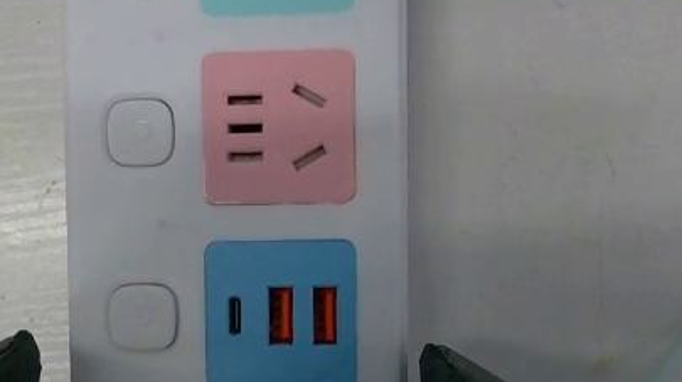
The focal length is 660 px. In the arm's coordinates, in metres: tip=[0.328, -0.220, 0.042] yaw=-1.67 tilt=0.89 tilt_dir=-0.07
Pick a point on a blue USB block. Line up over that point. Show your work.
Blue USB block: at (250, 275)
Going straight down, the gripper lands at: (227, 356)
Gap right in the picture ≈ 0.005 m
Gap up in the picture ≈ 0.019 m
Picture right, in the arm's axes = (cos(yaw), sin(yaw)) = (cos(-1.67), sin(-1.67)) = (-0.099, -0.995)
Picture up, in the arm's axes = (-sin(yaw), cos(yaw)) = (0.995, -0.099)
Move = gap right · picture right + gap up · picture up = 0.005 · (-0.099, -0.995) + 0.019 · (0.995, -0.099) = (0.018, -0.007) m
Goal = tip + move = (0.328, -0.220) + (0.018, -0.007) = (0.346, -0.227) m
Distance to move = √(0.018² + (-0.007)²) = 0.019 m
Lined up to begin with (within 0.02 m)? 0.019 < 0.02, so yes
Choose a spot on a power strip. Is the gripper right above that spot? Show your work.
Power strip: at (234, 37)
Going straight down, the gripper lands at: (227, 356)
Gap right in the picture ≈ 0.001 m
Gap up in the picture ≈ 0.071 m
Picture right, in the arm's axes = (cos(yaw), sin(yaw)) = (cos(-1.67), sin(-1.67)) = (-0.099, -0.995)
Picture up, in the arm's axes = (-sin(yaw), cos(yaw)) = (0.995, -0.099)
Move = gap right · picture right + gap up · picture up = 0.001 · (-0.099, -0.995) + 0.071 · (0.995, -0.099) = (0.071, -0.008) m
Goal = tip + move = (0.328, -0.220) + (0.071, -0.008) = (0.399, -0.228) m
Distance to move = √(0.071² + (-0.008)²) = 0.071 m
Lined up (within 0.02 m)? 0.071 ≥ 0.02, so no
